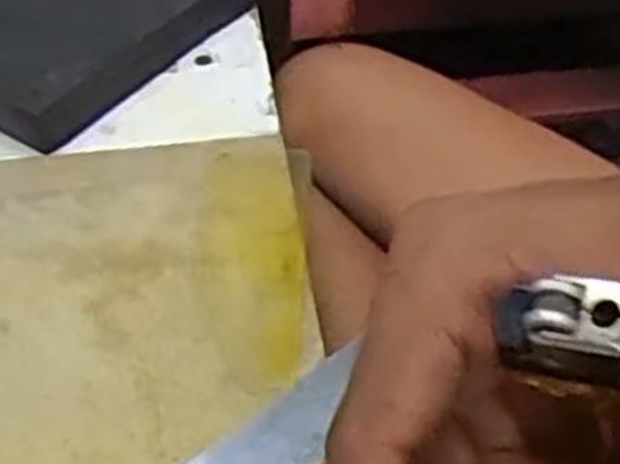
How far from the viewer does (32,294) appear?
14.43 inches

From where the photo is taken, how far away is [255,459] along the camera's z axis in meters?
0.309

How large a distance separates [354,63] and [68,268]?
240 millimetres

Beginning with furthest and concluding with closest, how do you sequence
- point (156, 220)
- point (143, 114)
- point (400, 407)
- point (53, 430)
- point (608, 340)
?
point (143, 114), point (156, 220), point (53, 430), point (400, 407), point (608, 340)

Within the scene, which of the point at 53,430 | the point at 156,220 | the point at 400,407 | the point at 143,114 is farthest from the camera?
the point at 143,114

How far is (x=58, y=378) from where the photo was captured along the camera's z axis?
33.7 cm

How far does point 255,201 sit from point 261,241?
2.5 centimetres

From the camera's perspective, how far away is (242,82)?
47.0 cm

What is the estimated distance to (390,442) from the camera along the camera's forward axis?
173 millimetres

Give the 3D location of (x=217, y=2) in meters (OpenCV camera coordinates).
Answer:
(-0.043, -0.107, 0.484)

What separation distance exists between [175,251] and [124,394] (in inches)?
2.68

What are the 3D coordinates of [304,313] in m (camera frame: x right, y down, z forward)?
(-0.002, 0.028, 0.353)

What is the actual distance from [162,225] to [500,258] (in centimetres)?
22.7

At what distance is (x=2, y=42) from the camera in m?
0.464

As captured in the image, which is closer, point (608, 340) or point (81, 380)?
point (608, 340)

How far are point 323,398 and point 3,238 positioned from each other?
0.479ft

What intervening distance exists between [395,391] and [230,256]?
0.668 ft

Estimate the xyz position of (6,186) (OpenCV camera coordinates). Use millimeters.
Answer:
(-122, -18, 414)

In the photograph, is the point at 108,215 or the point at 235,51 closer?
the point at 108,215

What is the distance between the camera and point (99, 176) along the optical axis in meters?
0.414

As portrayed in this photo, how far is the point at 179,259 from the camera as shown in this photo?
1.235 ft

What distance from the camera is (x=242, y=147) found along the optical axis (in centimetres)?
42.4

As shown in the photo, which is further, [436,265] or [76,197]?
[76,197]
